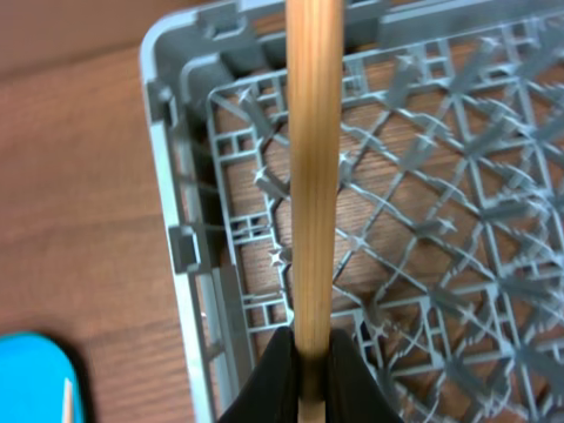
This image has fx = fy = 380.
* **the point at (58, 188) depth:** 36.8 centimeters.
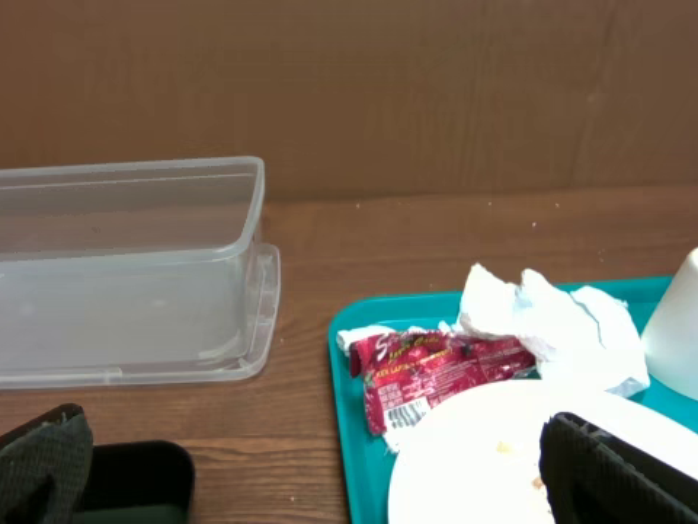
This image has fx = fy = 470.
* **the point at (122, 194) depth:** 43.0 centimeters.
